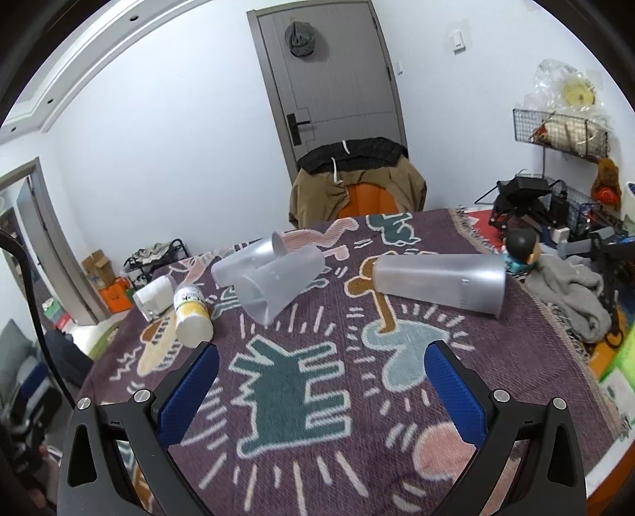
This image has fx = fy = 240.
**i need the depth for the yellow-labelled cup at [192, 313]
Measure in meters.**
About 0.333 m from the camera.

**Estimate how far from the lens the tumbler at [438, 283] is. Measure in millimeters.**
The depth is 294 mm.

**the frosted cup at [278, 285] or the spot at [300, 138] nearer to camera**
It's the frosted cup at [278, 285].

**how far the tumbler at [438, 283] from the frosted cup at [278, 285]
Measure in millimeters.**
~226 mm

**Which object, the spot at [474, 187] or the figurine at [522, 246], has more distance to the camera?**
The spot at [474, 187] is deeper.

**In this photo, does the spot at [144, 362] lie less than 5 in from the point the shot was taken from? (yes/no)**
no

